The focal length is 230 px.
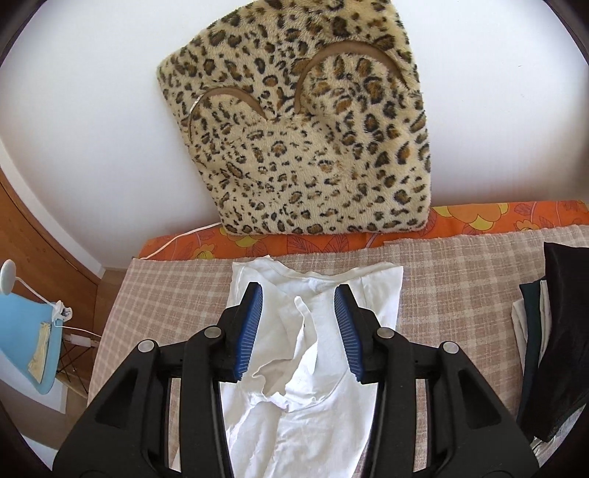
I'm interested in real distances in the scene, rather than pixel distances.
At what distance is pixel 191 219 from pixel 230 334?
54.5 cm

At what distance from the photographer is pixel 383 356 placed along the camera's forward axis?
64 mm

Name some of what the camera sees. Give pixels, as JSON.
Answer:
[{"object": "blue lamp", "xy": [25, 331]}]

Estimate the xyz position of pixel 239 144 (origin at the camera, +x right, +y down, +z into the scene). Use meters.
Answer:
(-0.084, -0.129, 0.310)

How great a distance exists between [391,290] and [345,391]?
5.04 inches

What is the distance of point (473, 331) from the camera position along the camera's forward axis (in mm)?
186

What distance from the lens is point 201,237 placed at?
47.3cm

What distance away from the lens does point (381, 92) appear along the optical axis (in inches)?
8.07

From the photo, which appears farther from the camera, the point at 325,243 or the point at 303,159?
the point at 325,243

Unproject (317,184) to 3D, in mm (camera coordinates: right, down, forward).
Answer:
(30, -66, 314)

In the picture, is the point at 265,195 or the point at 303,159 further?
the point at 265,195

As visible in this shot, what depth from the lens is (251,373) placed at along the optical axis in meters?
0.240

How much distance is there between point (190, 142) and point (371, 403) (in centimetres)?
44.0

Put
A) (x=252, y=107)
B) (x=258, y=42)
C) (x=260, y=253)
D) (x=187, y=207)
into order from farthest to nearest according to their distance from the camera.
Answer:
(x=187, y=207) → (x=260, y=253) → (x=252, y=107) → (x=258, y=42)

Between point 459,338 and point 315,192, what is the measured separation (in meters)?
0.274

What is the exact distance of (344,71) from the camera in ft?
0.668

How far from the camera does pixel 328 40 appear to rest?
18.1cm

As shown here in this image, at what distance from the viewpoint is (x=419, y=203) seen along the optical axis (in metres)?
0.274
